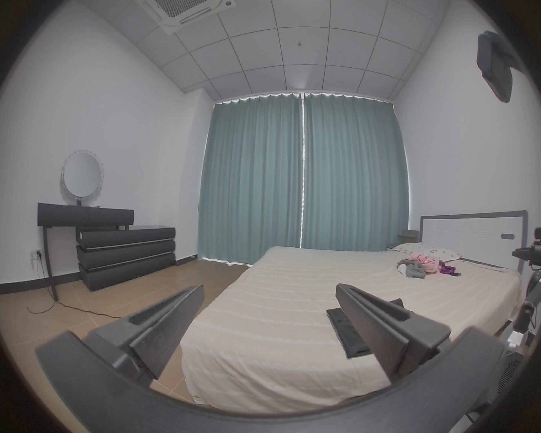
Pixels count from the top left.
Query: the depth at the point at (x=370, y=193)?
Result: 1.82 m
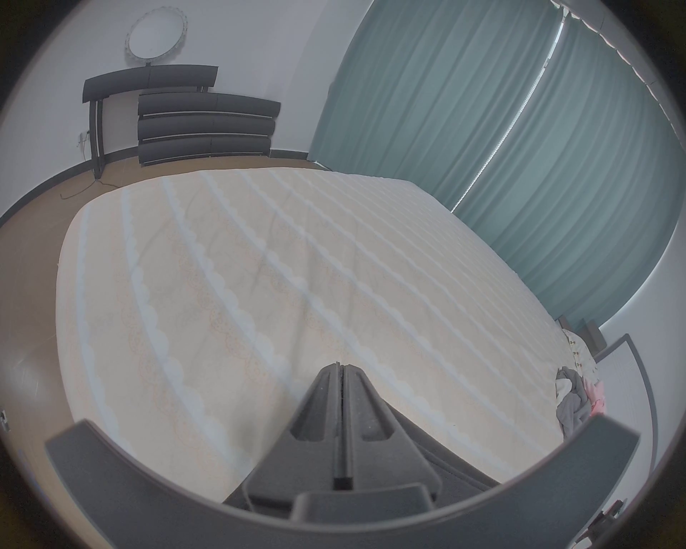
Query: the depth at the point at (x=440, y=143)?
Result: 1.13 m
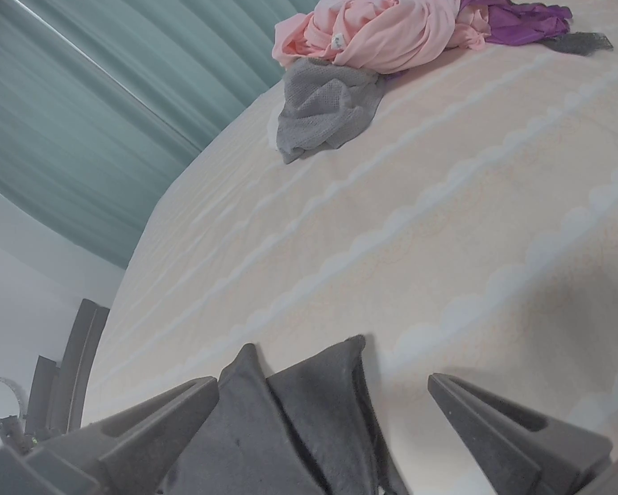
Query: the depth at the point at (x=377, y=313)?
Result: 0.13 m
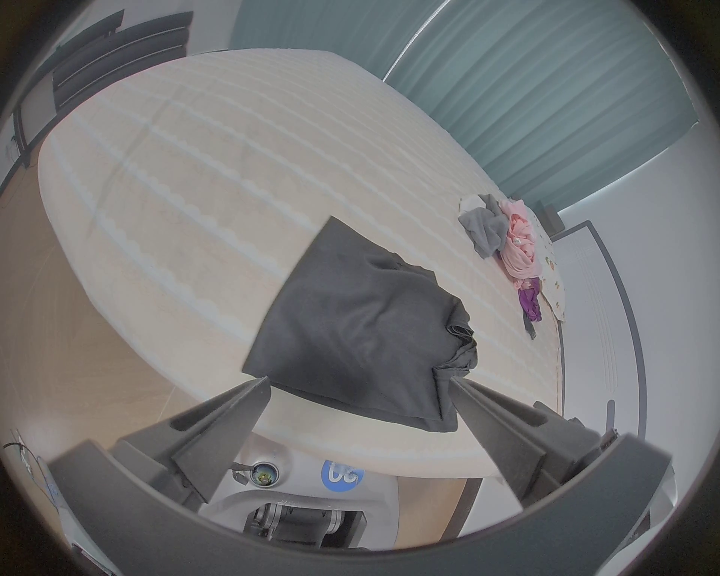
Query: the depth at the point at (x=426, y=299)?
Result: 0.28 m
